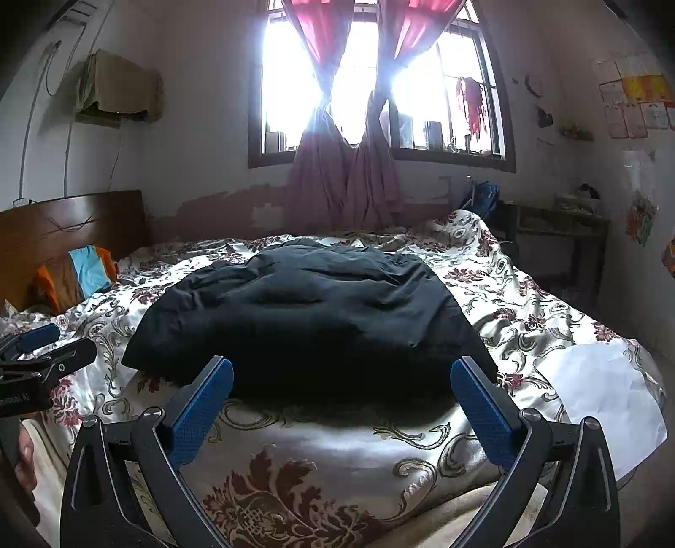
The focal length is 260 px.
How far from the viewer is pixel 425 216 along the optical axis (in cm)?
144.5

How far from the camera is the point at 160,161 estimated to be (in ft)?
4.292

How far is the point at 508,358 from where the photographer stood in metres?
0.312

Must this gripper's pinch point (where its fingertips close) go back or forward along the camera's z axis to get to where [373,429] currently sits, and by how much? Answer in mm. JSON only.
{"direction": "forward", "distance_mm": 86}

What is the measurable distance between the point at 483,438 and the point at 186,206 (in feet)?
5.970

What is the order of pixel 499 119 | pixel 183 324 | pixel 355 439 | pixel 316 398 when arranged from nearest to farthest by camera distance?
pixel 355 439 → pixel 316 398 → pixel 183 324 → pixel 499 119

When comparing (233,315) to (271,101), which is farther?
(271,101)

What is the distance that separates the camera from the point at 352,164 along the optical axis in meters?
1.342

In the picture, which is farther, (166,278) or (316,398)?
(166,278)

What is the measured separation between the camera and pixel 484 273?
78.9 cm

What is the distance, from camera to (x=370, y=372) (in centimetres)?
23.8

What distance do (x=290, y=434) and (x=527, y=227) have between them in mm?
1433

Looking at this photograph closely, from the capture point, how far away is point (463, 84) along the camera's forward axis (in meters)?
1.189

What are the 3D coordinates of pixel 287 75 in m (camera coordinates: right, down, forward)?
(-0.344, -1.340, 1.238)

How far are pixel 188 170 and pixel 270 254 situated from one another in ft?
4.856

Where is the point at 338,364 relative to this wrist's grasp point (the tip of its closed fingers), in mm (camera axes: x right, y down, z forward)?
(-3, 43, 114)

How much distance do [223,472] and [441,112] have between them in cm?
187.9

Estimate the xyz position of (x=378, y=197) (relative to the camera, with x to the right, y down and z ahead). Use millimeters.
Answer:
(209, -478, 1363)

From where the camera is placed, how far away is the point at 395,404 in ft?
0.803

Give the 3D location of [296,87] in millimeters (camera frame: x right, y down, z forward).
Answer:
(-281, -1250, 1276)

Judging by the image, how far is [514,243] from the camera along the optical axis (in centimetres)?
100.2

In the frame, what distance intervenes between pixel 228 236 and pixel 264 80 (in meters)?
1.077

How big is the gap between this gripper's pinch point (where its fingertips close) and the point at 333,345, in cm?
12.3

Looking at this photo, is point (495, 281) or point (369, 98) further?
point (369, 98)

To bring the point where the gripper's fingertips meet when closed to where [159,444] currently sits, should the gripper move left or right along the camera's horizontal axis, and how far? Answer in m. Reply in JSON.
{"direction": "left", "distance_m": 0.050}

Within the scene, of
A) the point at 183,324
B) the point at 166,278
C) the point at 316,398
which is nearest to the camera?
the point at 316,398

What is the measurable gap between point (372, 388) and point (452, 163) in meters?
1.541
